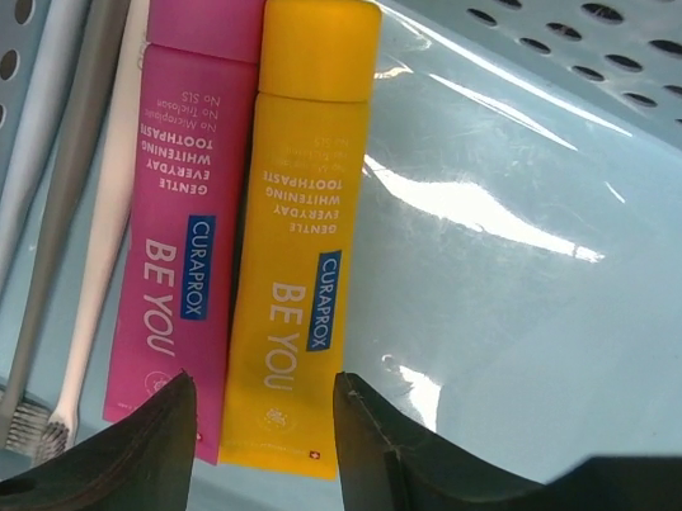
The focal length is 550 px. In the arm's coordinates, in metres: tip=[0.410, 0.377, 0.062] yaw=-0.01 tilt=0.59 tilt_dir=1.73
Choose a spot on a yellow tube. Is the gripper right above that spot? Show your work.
Yellow tube: pixel (321, 32)
Going straight down, the gripper lands at: (271, 357)
Offset right in the image: about 0.013 m
Offset up in the image: about 0.086 m
Image right, in the arm's axes = (cos(yaw), sin(yaw)) = (cos(-0.01), sin(-0.01)) = (1.000, -0.010)
Image up, in the arm's axes = (-sin(yaw), cos(yaw)) = (0.010, 1.000)
Move = offset right * image right + offset up * image up = 0.013 * (1.000, -0.010) + 0.086 * (0.010, 1.000) = (0.014, 0.086) m
Goal = tip + move = (0.410, 0.377) + (0.014, 0.086) = (0.424, 0.463) m
Length of the move = sqrt(0.014^2 + 0.086^2) = 0.087 m
Lined up (within 0.02 m)? 0.087 >= 0.02, so no
